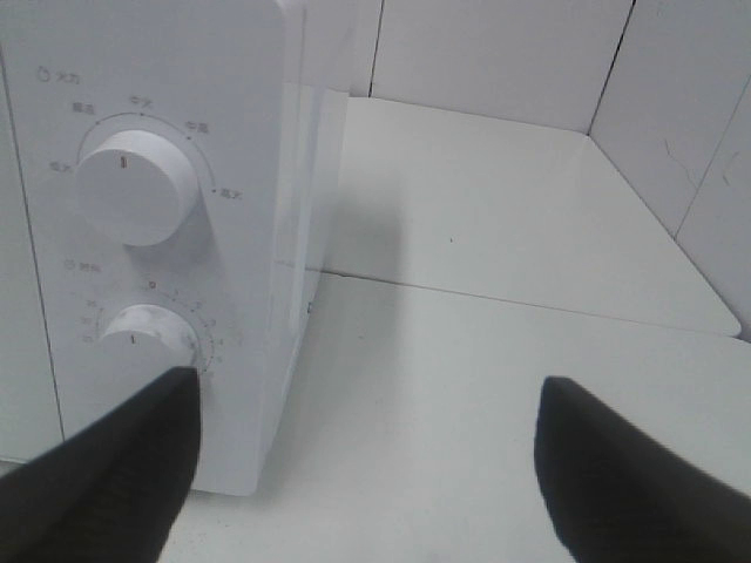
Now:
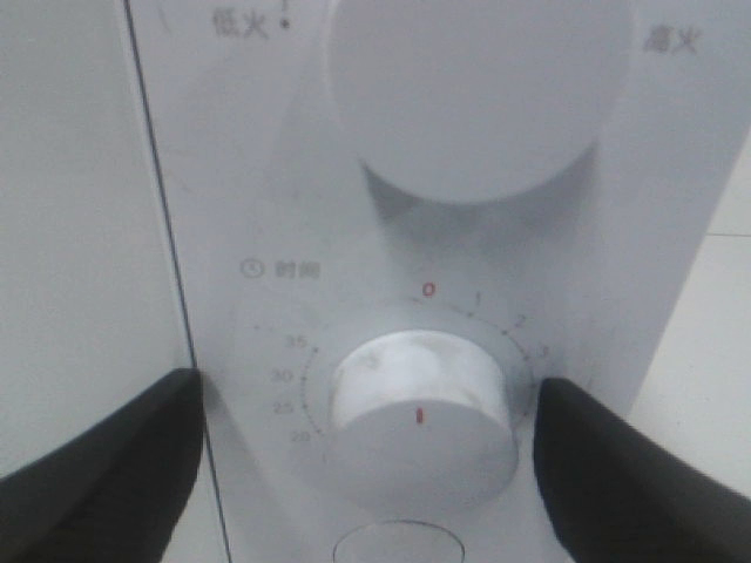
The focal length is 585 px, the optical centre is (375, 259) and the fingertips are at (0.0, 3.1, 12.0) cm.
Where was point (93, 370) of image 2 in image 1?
out of view
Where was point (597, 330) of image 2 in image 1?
[236, 313]
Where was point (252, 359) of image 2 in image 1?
[71, 310]
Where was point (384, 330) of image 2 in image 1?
[133, 302]
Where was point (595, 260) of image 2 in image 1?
[226, 280]
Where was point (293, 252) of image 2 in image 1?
[88, 259]
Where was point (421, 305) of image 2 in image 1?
[150, 292]
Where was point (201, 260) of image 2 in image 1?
[46, 258]
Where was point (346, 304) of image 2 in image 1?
[114, 287]
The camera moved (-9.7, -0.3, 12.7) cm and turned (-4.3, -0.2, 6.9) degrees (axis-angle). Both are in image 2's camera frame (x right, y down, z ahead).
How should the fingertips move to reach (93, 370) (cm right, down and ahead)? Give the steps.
Match in image 1: out of view, so can't triangulate
Depth ≈ 11.9 cm
Right of the camera = (x - centre x) · depth / focal length = (93 - 375) · 11.9 / 585 = -5.7 cm
Down from the camera = (y - centre y) · depth / focal length = (370 - 259) · 11.9 / 585 = 2.3 cm
Offset = (right, down, depth) - fingertips = (-5.7, 2.3, 11.9) - (0.0, 3.1, 12.0) = (-5.7, -0.8, -0.1) cm
Would the fingertips close on that exact spot? no
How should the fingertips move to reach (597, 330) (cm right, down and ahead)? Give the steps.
Match in image 1: (236, 313)
Lens distortion: small
Corrected for the turn = (236, 313) rotated by (4.3, 0.2, -6.9) degrees = (244, 285)
Shift in x = 244 - 597 = -353 px
Pixels from centre = 244 - 375 = -131 px
Depth = (focal length · move right - pixels from centre · move ahead) / shift = (585 · (-9.7) - (-131) · 12.7) / (-353) = (-5674.5 - (-1663.7)) / (-353) = -4010.8 / (-353) = 11.4 cm
Right of the camera = (x - centre x) · depth / focal length = (597 - 375) · 11.4 / 585 = 4.3 cm
Down from the camera = (y - centre y) · depth / focal length = (330 - 259) · 11.4 / 585 = 1.4 cm
Offset = (right, down, depth) - fingertips = (4.3, 1.4, 11.4) - (0.0, 3.1, 12.0) = (4.3, -1.7, -0.6) cm
Would the fingertips close on that exact spot? no
